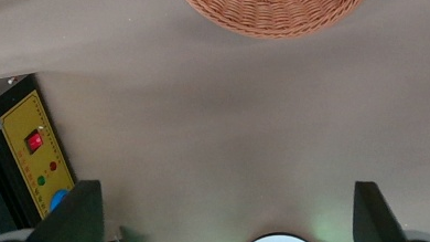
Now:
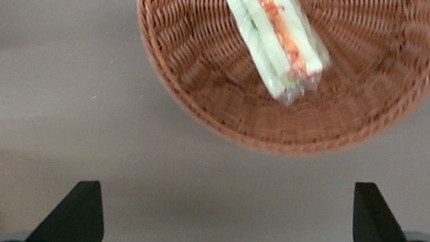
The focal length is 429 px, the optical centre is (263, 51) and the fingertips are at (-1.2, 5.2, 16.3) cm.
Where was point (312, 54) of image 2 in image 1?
out of view
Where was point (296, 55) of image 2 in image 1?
out of view
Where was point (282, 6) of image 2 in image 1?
out of view
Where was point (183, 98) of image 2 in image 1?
[198, 4]
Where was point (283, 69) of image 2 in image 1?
out of view
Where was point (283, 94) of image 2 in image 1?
out of view
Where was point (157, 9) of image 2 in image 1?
out of view
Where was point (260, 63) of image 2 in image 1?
out of view
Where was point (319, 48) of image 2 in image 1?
out of view
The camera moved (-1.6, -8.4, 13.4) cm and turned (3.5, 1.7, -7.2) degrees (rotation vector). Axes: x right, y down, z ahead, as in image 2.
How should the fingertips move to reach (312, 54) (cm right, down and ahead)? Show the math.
Match in image 1: out of view, so can't triangulate
Estimated depth ≈ 33.0 cm
Right of the camera = (x - centre x) × depth / focal length = (312 - 263) × 33.0 / 429 = 3.8 cm
Down from the camera = (y - centre y) × depth / focal length = (54 - 51) × 33.0 / 429 = 0.2 cm
From the fingertips = (right, down, depth) - fingertips = (3.8, 0.2, 33.0) - (-1.2, 5.2, 16.3) = (5.0, -5.0, 16.7) cm
Would closing now pinch that exact spot? no
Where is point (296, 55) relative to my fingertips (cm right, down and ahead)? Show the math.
Match in image 1: out of view, so can't triangulate
Estimated depth ≈ 33.2 cm
Right of the camera = (x - centre x) × depth / focal length = (296 - 263) × 33.2 / 429 = 2.6 cm
Down from the camera = (y - centre y) × depth / focal length = (55 - 51) × 33.2 / 429 = 0.3 cm
From the fingertips = (right, down, depth) - fingertips = (2.6, 0.3, 33.2) - (-1.2, 5.2, 16.3) = (3.8, -4.9, 16.9) cm
Would closing now pinch that exact spot? no
